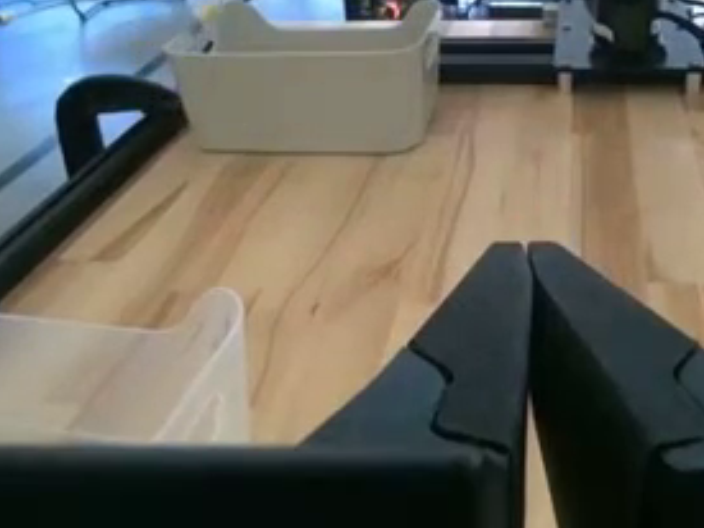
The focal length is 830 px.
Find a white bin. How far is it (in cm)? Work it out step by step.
Location: (290, 90)
Edge pixels: (177, 76), (436, 76)
Apparent size = 436 − 177 = 259 px
True size ≈ 18.8 cm
Depth = focal length × true size ÷ apparent size = 830 × 18.8 ÷ 259 = 60.2 cm
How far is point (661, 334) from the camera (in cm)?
7.8
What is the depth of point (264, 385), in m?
0.399
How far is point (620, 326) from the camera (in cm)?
8.0
